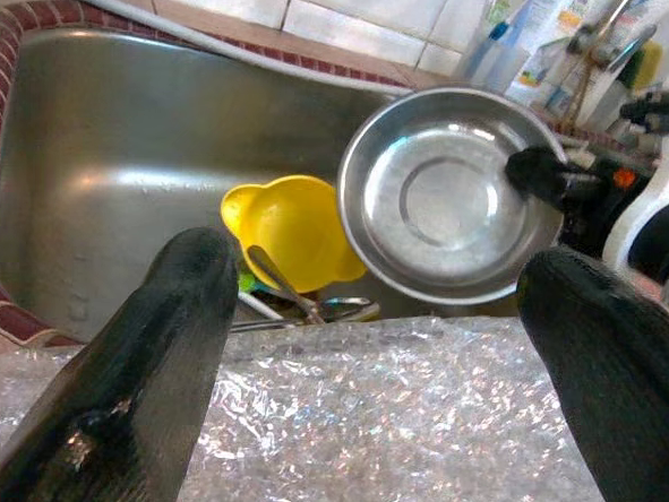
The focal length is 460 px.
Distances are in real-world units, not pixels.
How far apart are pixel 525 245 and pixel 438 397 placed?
18.4cm

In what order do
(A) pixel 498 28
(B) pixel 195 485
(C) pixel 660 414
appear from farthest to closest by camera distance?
(A) pixel 498 28 → (B) pixel 195 485 → (C) pixel 660 414

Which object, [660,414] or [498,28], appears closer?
[660,414]

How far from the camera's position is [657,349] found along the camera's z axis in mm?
64

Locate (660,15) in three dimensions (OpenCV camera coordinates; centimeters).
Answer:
(42.7, -30.9, 57.4)

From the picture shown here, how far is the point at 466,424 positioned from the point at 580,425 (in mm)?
77

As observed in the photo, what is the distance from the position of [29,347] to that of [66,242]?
0.787 feet

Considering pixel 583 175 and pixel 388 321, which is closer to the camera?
pixel 388 321

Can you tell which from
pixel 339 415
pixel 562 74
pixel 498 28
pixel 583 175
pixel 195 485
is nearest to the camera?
pixel 195 485

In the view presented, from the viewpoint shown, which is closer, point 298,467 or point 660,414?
point 660,414

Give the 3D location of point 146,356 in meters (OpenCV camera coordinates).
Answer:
(-0.025, 0.014, 0.062)

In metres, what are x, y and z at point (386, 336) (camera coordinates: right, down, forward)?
(0.020, 0.032, 0.170)

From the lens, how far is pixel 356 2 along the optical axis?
19.37 inches

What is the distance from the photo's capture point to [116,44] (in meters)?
0.351

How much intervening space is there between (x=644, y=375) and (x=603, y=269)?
2.7cm

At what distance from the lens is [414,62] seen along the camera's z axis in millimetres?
570

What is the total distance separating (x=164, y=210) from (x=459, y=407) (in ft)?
1.149

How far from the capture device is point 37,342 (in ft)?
0.478

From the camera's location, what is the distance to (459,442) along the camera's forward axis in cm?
14.6

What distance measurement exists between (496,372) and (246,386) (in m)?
0.095

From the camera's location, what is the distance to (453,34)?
0.565m

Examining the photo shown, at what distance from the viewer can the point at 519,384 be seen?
0.561 ft

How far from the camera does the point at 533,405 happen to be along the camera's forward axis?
16.6 centimetres
